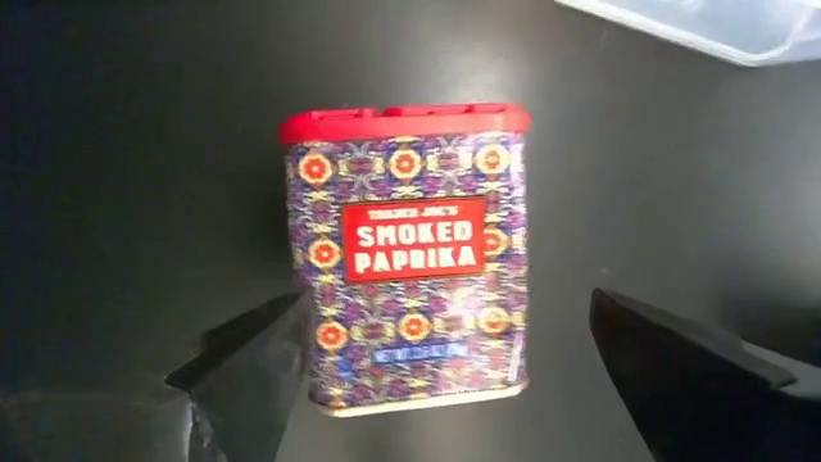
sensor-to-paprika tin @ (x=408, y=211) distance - 3.9 in
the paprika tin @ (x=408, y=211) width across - 2.3 in
